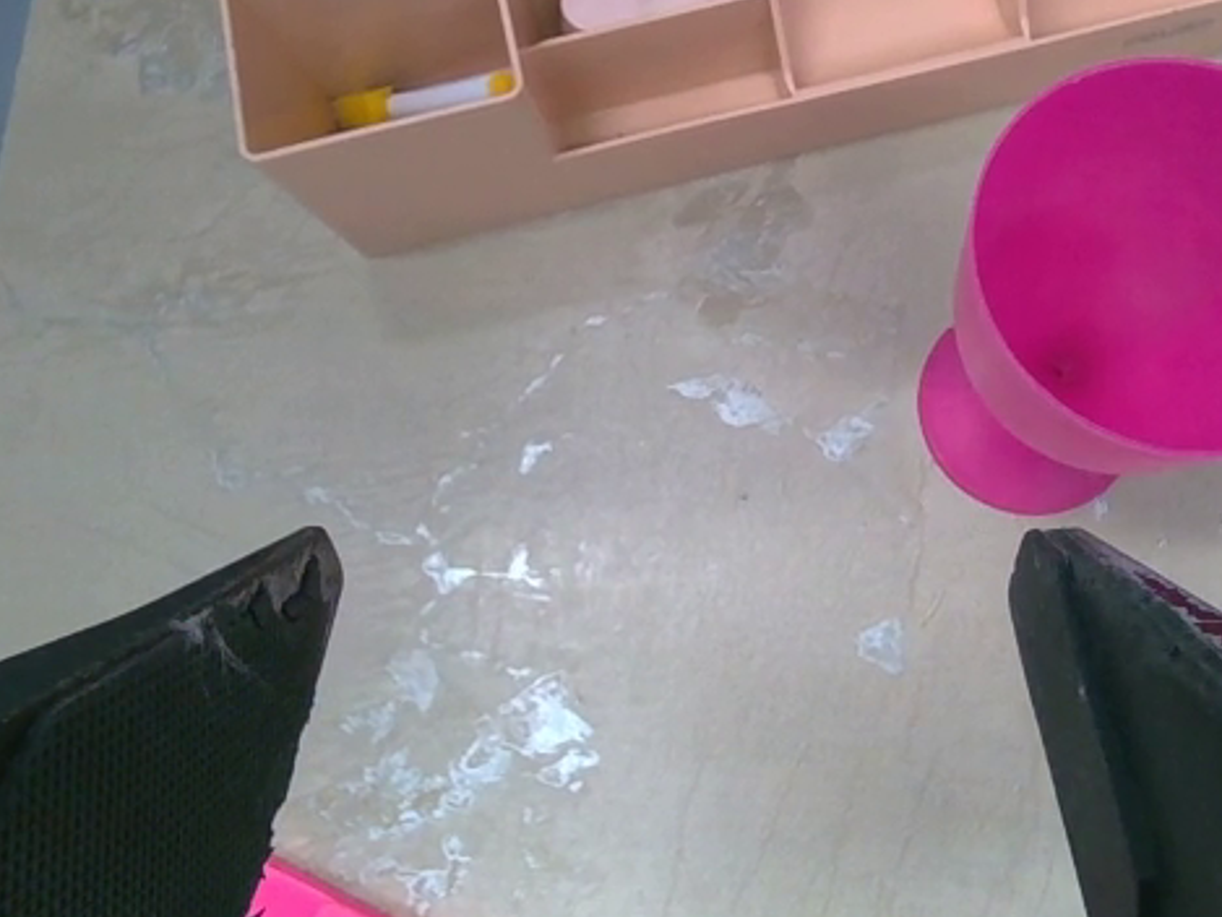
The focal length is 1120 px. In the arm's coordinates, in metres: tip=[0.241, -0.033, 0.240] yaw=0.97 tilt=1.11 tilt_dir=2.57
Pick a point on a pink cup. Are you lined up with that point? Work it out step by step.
Pink cup: pixel (1173, 280)
Where the gripper would land if lowered straight down: (772, 628)
Error right in the picture: about 0.108 m
Error up in the picture: about 0.084 m
Picture right, in the arm's axes = (cos(yaw), sin(yaw)) = (cos(0.97), sin(0.97)) = (0.565, 0.825)
Picture up, in the arm's axes = (-sin(yaw), cos(yaw)) = (-0.825, 0.565)
Move = error right * picture right + error up * picture up = 0.108 * (0.565, 0.825) + 0.084 * (-0.825, 0.565) = (-0.008, 0.137) m
Goal = tip + move = (0.241, -0.033) + (-0.008, 0.137) = (0.233, 0.104) m
Length of the move = sqrt((-0.008)^2 + 0.137^2) = 0.137 m
Lined up (within 0.02 m)? 0.137 >= 0.02, so no
